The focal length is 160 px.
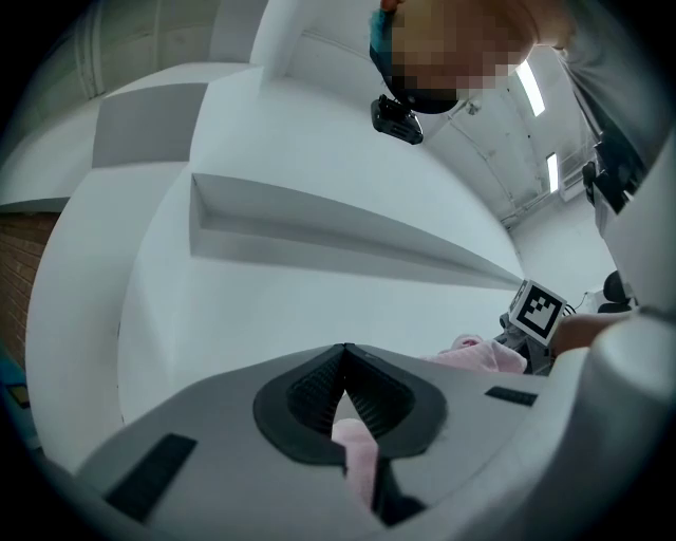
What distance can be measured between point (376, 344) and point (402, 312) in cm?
17.1

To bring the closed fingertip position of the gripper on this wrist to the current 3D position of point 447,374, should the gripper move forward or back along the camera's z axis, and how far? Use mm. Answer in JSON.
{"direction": "back", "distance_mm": 52}

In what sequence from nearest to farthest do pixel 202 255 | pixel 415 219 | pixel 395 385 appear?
pixel 395 385
pixel 202 255
pixel 415 219

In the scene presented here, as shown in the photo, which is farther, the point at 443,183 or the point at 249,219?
the point at 443,183

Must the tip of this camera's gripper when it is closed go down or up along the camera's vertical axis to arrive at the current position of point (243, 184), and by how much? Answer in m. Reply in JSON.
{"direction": "up", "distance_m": 0.254}

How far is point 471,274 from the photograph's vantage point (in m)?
0.969

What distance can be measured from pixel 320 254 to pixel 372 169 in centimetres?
39.5

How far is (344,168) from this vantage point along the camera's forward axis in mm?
484

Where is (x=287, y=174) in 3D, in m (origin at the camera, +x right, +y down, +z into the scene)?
(-0.137, -0.243, 0.369)

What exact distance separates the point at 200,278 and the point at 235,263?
9.9 centimetres

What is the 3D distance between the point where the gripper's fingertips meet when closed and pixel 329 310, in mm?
348

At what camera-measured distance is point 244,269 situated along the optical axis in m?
0.386

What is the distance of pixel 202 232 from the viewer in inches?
14.16

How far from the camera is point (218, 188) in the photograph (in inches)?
12.43

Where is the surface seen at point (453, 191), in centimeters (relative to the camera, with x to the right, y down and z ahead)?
(88.9, -59.8, 102.4)

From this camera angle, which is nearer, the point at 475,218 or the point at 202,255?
the point at 202,255

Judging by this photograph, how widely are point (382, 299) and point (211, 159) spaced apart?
661 mm

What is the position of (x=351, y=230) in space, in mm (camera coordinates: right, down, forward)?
(38, -128, 543)

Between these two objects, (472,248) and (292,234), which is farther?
(472,248)

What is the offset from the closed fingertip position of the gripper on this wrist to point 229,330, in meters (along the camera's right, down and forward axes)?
(-0.272, 0.096, 0.211)

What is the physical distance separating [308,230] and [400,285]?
405 mm

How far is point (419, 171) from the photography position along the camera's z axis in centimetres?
81.7

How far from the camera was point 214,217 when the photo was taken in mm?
389

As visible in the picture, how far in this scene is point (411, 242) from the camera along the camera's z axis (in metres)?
0.635

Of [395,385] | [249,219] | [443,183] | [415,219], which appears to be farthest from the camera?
[443,183]

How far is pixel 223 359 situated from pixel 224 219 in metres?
0.383

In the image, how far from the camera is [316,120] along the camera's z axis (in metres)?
0.545
